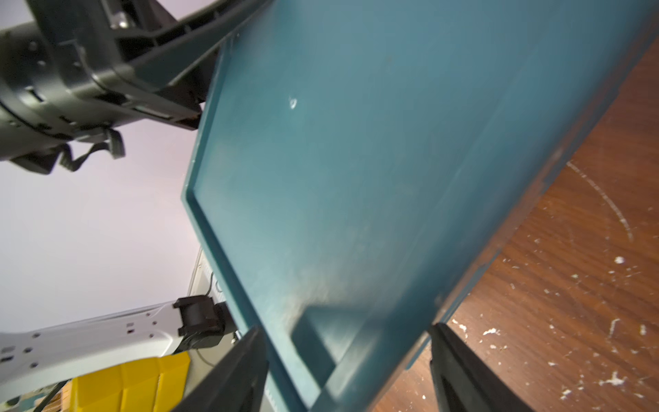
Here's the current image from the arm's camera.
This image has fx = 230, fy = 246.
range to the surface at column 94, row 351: 0.325 m.
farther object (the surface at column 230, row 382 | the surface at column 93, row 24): The surface at column 93, row 24.
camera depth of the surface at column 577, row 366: 0.194 m.
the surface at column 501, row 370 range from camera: 0.225 m.
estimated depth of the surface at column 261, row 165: 0.122 m.
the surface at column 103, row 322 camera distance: 0.351 m.
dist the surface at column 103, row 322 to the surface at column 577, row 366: 0.584 m.
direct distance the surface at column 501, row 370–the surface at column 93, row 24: 0.376 m.
